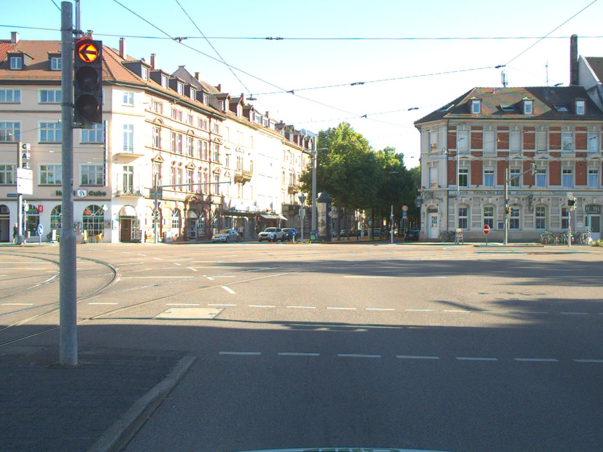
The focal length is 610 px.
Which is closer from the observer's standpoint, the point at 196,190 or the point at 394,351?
the point at 394,351

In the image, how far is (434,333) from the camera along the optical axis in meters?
8.43

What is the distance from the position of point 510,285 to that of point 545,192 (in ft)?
151

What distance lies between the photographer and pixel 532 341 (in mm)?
8015

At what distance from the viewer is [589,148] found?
5740 centimetres

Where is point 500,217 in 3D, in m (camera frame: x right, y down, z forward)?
(18.91, -0.78, 57.40)

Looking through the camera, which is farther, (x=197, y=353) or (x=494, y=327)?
(x=494, y=327)

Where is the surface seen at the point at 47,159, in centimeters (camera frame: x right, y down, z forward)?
(-2380, -593, 5779)

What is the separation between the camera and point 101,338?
7.58 meters

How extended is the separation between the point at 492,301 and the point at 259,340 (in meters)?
6.11

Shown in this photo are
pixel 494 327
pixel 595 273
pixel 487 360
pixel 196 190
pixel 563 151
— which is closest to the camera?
pixel 487 360

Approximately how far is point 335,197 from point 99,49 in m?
69.0

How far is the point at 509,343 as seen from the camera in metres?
7.80

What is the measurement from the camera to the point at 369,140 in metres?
71.3

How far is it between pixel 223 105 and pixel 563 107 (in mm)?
40006

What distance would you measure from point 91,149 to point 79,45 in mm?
54769

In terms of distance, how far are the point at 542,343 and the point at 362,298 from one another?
4753 millimetres

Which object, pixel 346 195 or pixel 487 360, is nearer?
pixel 487 360

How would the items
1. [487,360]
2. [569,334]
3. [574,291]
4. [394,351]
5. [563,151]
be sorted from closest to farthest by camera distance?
[487,360] < [394,351] < [569,334] < [574,291] < [563,151]

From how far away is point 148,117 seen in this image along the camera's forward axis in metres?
60.3

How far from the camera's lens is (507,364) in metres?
6.73

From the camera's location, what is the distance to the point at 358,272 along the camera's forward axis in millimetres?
17804

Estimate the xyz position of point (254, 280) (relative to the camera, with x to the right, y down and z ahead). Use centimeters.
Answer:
(-115, 130, 1512)
